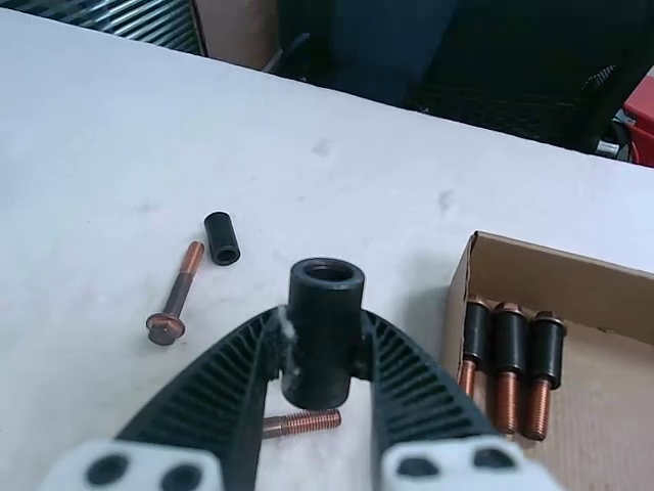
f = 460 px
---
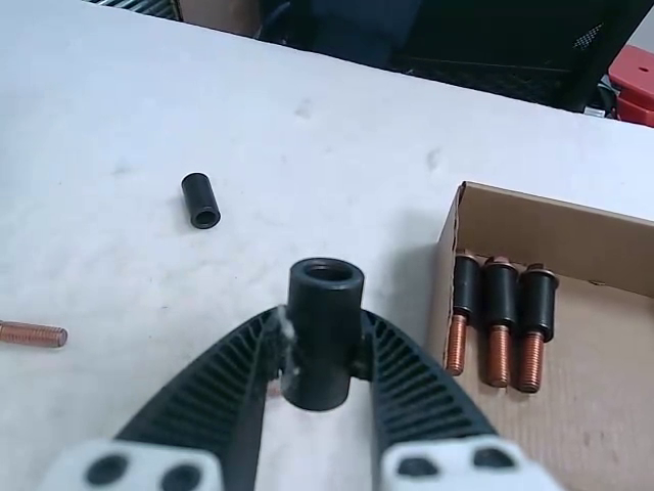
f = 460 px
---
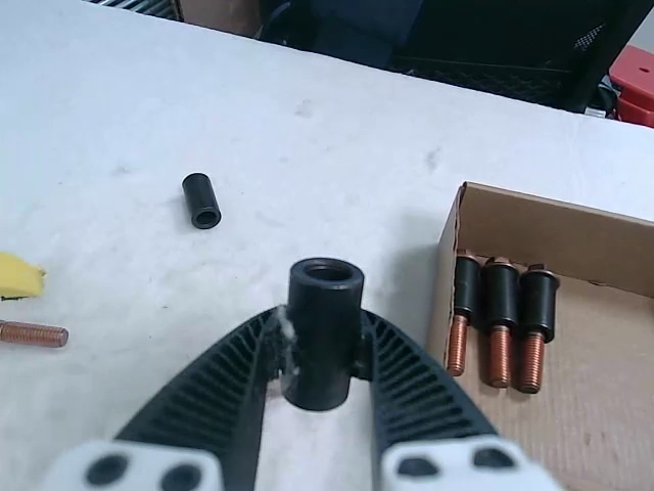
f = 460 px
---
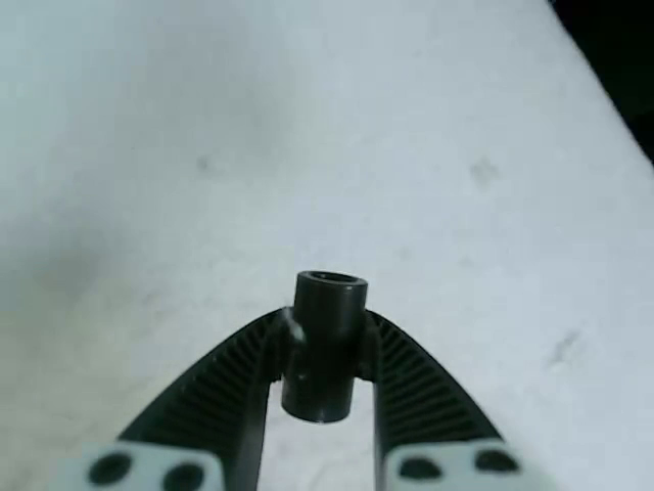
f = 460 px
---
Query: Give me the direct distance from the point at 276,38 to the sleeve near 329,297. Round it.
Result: About 6 inches apart.
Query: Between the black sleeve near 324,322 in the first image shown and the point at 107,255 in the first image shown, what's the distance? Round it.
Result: Approximately 9 inches.
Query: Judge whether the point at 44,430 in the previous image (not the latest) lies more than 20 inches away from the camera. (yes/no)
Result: no
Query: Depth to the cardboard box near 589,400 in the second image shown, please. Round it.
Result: I'd say 9 inches.
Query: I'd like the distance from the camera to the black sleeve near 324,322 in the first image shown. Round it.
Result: Looks like 5 inches.
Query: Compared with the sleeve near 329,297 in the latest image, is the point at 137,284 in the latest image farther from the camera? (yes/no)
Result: yes
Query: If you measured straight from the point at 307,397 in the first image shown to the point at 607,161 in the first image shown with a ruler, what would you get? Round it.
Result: I'd say 16 inches.
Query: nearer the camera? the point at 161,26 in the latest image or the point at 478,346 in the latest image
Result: It looks like the point at 161,26 in the latest image is nearer.
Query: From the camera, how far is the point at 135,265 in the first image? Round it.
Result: Around 11 inches.
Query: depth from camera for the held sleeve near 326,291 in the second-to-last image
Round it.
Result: 5 inches, roughly.
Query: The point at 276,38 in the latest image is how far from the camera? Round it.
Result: About 9 inches.
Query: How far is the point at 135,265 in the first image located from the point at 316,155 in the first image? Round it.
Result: roughly 7 inches
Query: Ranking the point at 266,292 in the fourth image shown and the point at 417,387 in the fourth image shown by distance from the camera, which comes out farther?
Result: The point at 266,292 in the fourth image shown sits farther back.
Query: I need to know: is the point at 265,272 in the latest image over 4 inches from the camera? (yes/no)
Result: yes
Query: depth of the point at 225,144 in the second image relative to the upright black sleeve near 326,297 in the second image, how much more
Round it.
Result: I'd say 8 inches.
